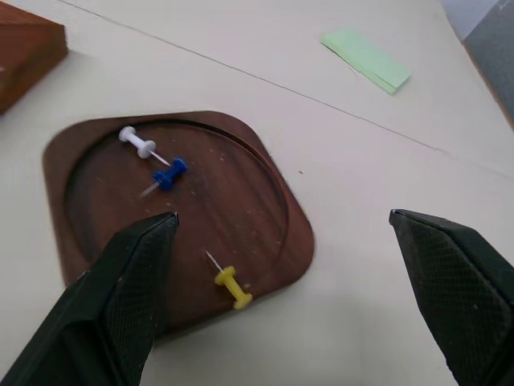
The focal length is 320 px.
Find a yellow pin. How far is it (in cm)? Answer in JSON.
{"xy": [232, 287], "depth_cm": 11.5}
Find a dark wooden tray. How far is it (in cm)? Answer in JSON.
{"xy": [240, 193], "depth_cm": 15.0}
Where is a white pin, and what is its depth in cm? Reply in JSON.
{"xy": [137, 143], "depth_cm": 14.0}
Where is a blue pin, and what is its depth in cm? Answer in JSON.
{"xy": [170, 174], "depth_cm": 14.0}
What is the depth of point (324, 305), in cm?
13.1
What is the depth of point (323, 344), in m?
0.12
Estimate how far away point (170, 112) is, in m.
0.18
